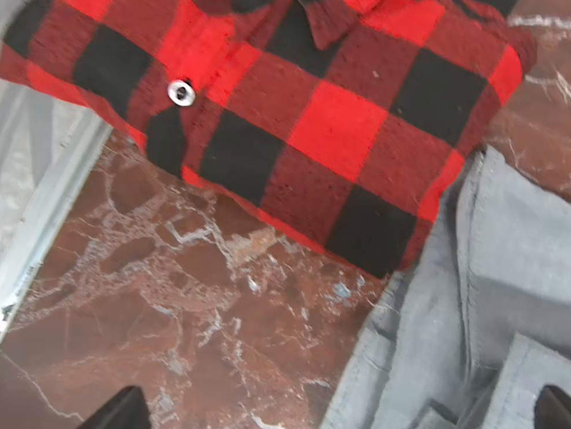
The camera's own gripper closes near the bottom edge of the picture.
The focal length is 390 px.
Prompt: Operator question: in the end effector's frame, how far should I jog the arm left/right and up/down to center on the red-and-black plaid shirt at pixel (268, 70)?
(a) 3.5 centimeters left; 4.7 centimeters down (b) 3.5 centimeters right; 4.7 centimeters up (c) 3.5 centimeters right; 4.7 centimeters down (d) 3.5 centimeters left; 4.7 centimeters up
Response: d

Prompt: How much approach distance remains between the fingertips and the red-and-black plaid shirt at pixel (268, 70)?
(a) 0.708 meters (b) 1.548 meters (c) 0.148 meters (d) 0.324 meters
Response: c

